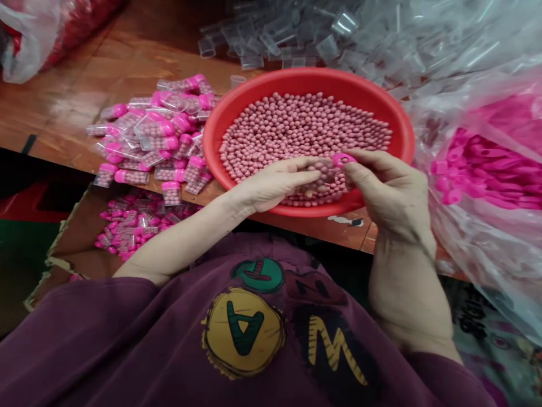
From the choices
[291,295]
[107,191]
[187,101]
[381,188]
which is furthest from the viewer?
[107,191]

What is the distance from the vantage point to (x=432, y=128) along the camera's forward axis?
1.385 feet

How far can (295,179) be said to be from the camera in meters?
0.226

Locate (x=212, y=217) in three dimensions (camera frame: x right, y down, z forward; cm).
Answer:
(-7.9, 2.5, 23.1)

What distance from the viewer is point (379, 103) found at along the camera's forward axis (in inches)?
12.66

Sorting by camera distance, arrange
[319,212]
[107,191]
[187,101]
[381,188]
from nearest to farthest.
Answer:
1. [381,188]
2. [319,212]
3. [187,101]
4. [107,191]

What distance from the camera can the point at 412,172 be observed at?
0.709ft

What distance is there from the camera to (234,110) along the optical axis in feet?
1.003

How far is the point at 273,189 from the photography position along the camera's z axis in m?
0.215

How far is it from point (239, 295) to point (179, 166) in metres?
0.335

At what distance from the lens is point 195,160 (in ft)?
1.108

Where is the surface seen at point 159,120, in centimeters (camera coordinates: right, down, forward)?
(-21.5, -21.5, 31.1)

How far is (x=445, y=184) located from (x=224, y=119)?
0.436 metres

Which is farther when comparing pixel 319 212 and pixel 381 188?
pixel 319 212

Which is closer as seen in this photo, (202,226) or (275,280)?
(202,226)

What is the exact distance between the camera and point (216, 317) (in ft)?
0.548

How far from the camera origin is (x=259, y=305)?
8.15 inches

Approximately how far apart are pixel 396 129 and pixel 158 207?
0.702 meters

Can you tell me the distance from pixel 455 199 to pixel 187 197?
1.699ft

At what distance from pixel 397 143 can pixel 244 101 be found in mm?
272

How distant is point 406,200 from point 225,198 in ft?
0.653

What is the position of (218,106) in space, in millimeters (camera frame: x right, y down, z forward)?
(-88, -214, 281)

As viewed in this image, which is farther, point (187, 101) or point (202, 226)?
point (187, 101)
